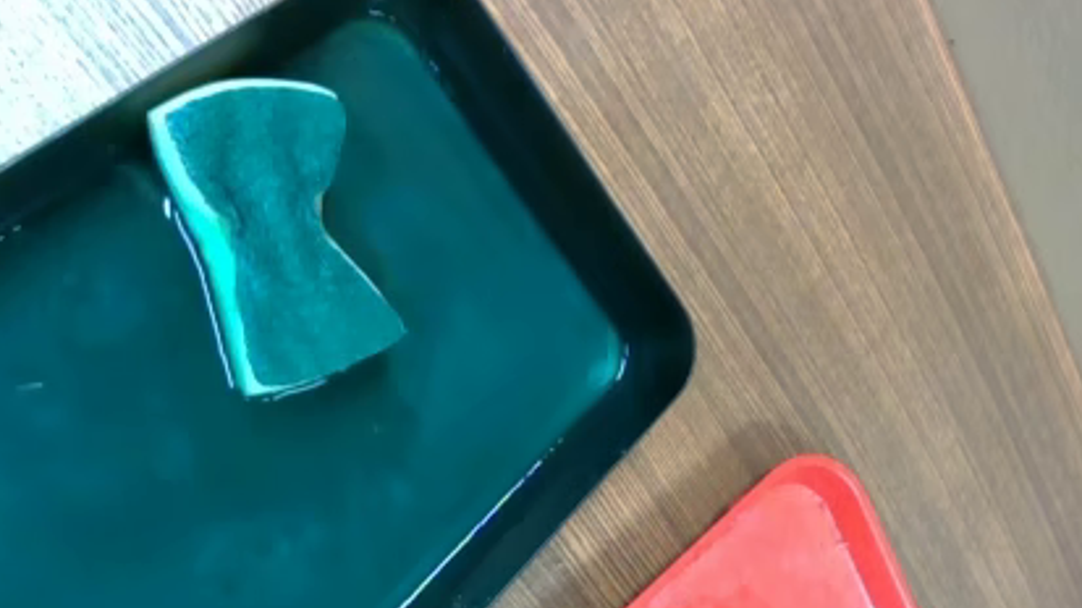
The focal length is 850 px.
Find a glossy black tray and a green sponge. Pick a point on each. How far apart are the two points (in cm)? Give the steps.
Glossy black tray: pixel (58, 520), depth ≈ 24.8 cm
Green sponge: pixel (250, 132), depth ≈ 24.4 cm
Difference across the image ≈ 12.7 cm
Depth difference = 24.8 − 24.4 = 0.4 cm
Straight-line distance = √(difference across the image² + depth difference²) = √(12.7² + 0.4²) = 12.7 cm
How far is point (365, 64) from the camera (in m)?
0.301
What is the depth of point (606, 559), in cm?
35.8
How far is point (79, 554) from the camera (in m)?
0.251
